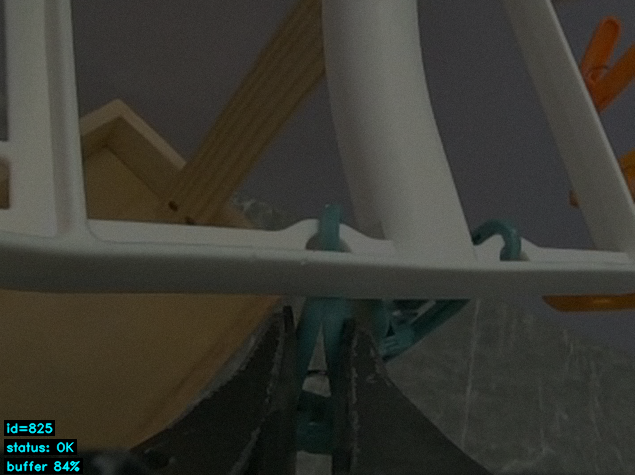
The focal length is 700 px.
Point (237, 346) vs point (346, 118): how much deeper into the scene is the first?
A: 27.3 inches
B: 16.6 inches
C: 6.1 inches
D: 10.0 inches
B
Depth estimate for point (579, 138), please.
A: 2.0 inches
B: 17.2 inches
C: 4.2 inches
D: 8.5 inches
D
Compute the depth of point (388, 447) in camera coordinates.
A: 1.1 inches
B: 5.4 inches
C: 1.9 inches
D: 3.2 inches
D
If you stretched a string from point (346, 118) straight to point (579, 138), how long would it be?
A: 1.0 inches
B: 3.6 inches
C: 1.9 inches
B
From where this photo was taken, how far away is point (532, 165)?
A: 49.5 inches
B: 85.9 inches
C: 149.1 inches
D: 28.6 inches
D
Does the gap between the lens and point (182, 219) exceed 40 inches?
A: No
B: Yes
A
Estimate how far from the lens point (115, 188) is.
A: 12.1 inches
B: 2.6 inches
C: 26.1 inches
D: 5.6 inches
C
